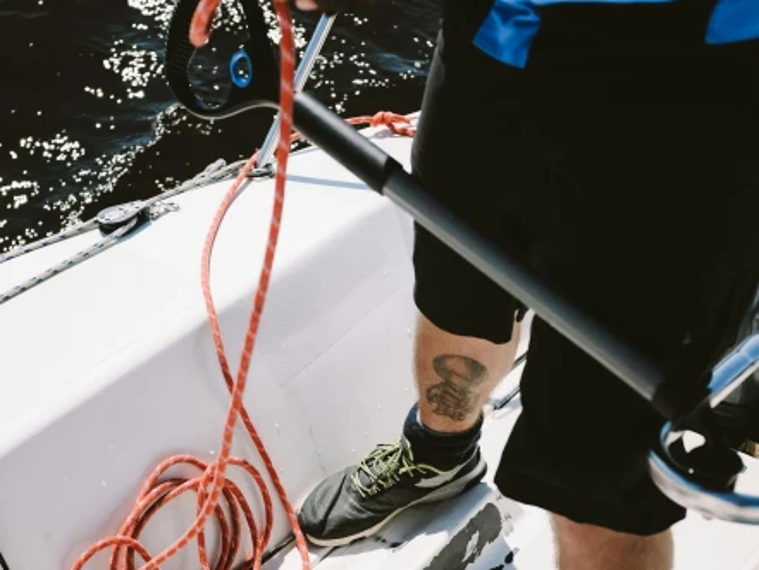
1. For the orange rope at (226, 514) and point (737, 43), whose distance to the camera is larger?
the orange rope at (226, 514)
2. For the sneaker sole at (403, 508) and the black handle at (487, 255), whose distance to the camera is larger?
the sneaker sole
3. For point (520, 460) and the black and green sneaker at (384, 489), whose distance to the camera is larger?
the black and green sneaker at (384, 489)
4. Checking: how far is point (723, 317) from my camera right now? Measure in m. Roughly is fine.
1.82 m
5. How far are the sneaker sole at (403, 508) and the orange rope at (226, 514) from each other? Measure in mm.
279 mm
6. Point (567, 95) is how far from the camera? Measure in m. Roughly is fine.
1.80 m
